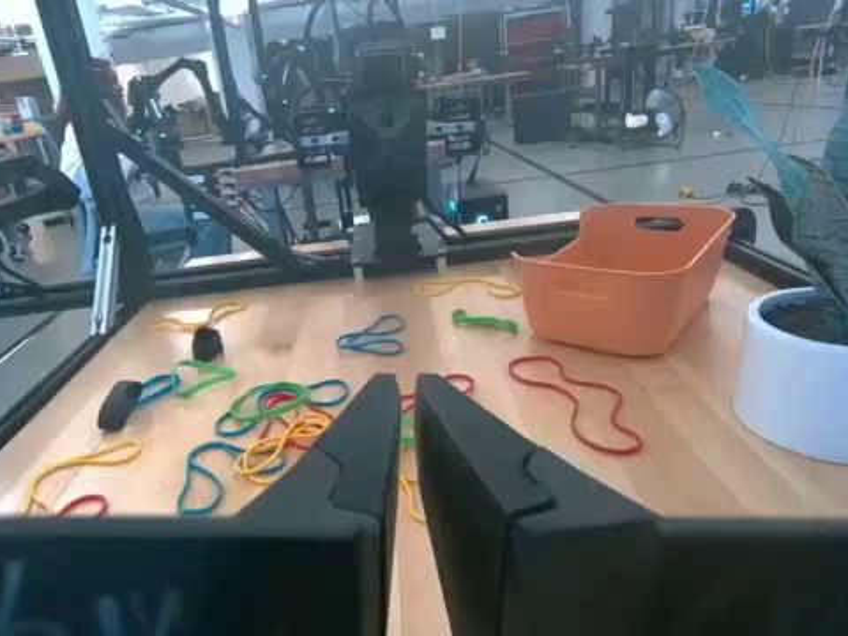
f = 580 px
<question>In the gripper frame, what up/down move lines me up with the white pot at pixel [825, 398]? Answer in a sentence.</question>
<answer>The up/down move of the end effector in its own frame that lines it up with the white pot at pixel [825, 398] is 10.7cm down.</answer>
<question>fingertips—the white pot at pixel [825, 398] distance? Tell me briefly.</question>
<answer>Around 34.9cm to the white pot.</answer>
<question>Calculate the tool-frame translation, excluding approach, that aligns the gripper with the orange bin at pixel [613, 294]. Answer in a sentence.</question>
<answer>It's 19.4cm to the right and 8.6cm down in the gripper's frame.</answer>
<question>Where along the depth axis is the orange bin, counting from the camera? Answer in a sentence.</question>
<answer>I'd say 44.5cm.</answer>
